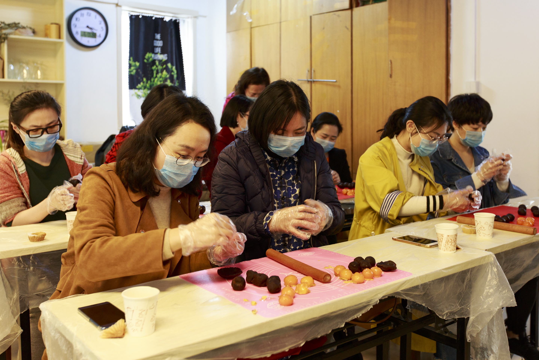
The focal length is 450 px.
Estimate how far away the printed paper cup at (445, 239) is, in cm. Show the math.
Opposite edges: (446, 223), (446, 252)
True size across the view ≈ 10.6 cm
Size in the image = 252 − 223 = 29 px
Depth = focal length × true size ÷ size in the image = 450 × 10.6 ÷ 29 = 164.5 cm
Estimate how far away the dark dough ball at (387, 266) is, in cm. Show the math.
Opposite edges: (376, 266), (395, 263)
True size across the view ≈ 6.0 cm
Size in the image = √((395 − 376)² + (266 − 263)²) = 19 px
Depth = focal length × true size ÷ size in the image = 450 × 6.0 ÷ 19 = 142.1 cm
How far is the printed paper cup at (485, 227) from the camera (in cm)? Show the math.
Opposite edges: (484, 212), (484, 239)
True size across the view ≈ 11.0 cm
Size in the image = 239 − 212 = 27 px
Depth = focal length × true size ÷ size in the image = 450 × 11.0 ÷ 27 = 183.3 cm
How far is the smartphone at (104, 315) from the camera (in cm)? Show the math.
Opposite edges: (78, 308), (125, 319)
True size across the view ≈ 11.4 cm
Size in the image = √((125 − 78)² + (319 − 308)²) = 48 px
Depth = focal length × true size ÷ size in the image = 450 × 11.4 ÷ 48 = 106.9 cm
